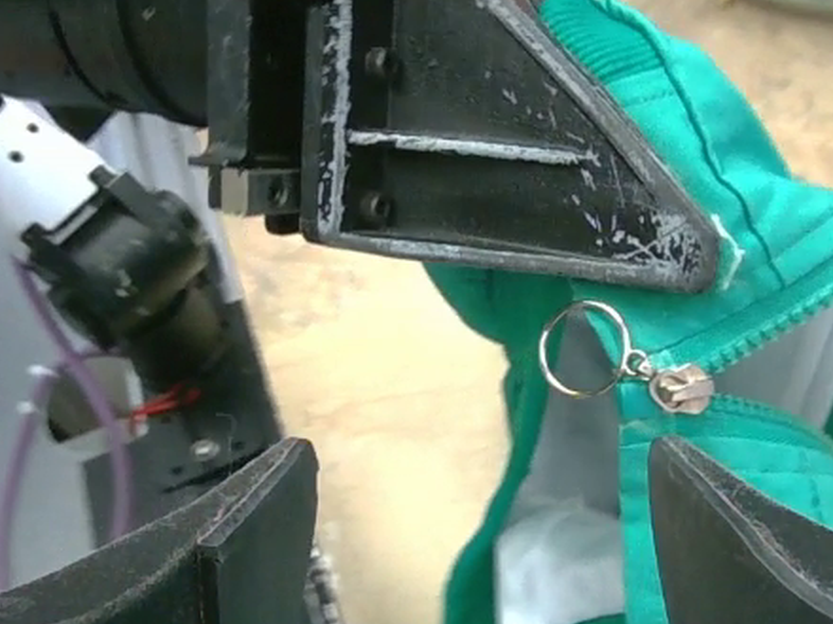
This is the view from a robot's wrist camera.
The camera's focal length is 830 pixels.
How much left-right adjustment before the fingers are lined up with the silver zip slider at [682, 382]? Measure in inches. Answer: right: 1.6 inches
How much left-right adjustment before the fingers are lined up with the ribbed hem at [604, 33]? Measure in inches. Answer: right: 1.0 inches
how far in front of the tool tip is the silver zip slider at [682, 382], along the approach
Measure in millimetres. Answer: 20 millimetres
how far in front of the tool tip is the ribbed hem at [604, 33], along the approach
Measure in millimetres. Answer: 80 millimetres
